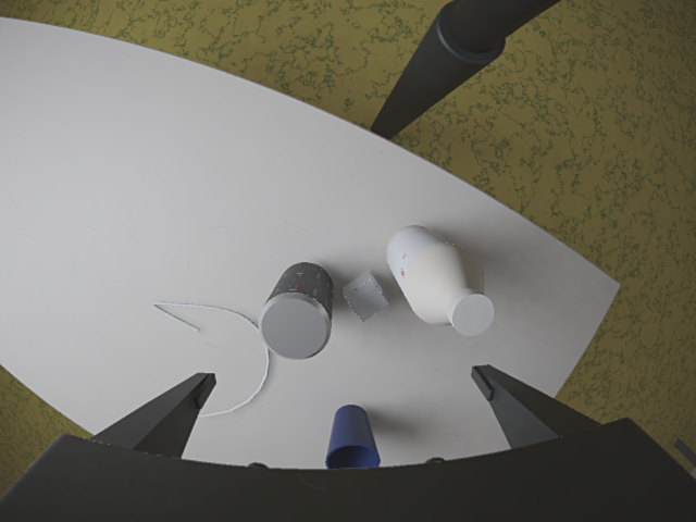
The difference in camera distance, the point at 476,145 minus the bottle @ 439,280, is 984 millimeters.
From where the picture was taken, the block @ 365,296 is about 383 millimeters away.
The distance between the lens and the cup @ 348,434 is 385 millimeters.
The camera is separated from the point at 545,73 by 1159 millimeters.
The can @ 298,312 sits 295 millimeters from the camera.
